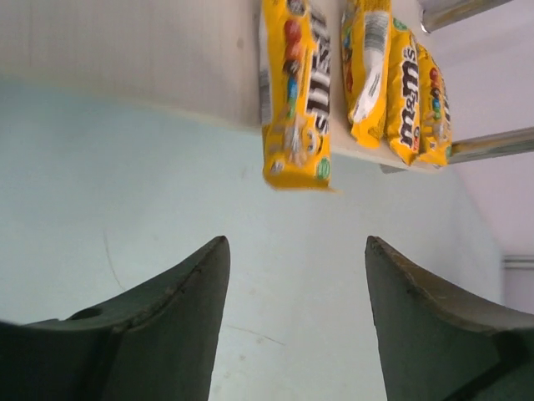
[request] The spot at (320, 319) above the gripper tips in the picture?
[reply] No.
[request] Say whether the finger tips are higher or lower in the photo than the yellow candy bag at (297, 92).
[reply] Lower.
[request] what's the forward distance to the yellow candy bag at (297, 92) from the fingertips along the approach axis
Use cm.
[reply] 8.7 centimetres.
